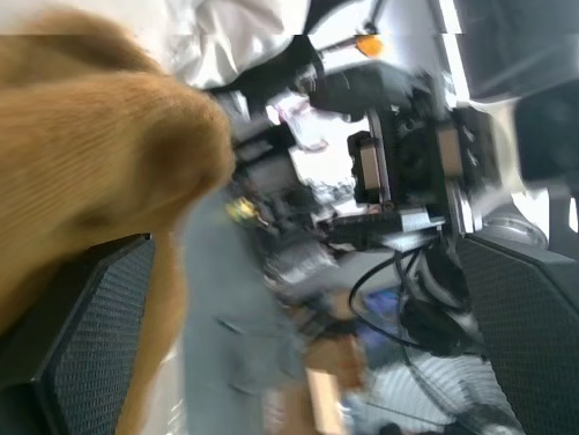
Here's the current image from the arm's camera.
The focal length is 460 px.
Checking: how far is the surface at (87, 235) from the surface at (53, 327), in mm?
Approx. 25 mm
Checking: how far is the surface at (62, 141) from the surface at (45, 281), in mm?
Approx. 23 mm
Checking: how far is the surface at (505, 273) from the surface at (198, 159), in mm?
Approx. 68 mm
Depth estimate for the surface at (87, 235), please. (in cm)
Approx. 8.2 cm
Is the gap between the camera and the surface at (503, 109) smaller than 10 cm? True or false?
False
